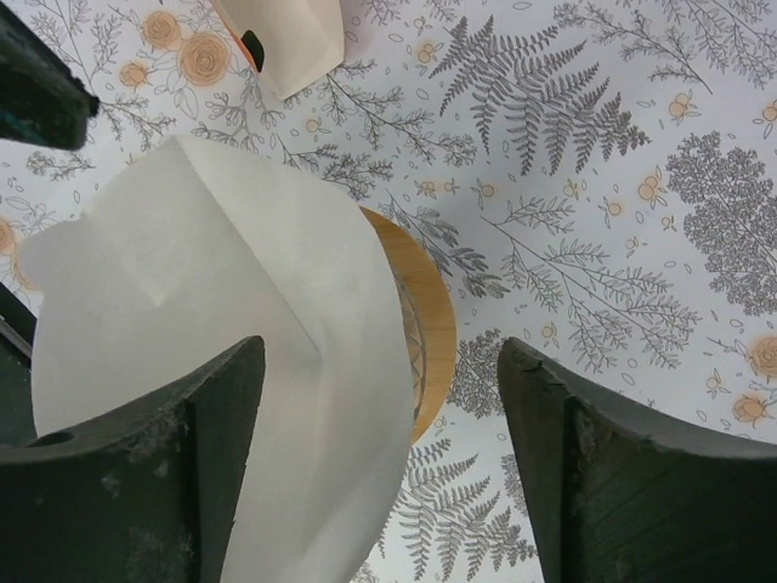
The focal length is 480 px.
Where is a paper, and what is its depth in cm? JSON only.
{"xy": [211, 245], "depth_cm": 12.8}
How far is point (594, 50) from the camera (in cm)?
32.8
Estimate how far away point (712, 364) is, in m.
0.33
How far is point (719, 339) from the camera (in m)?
0.32
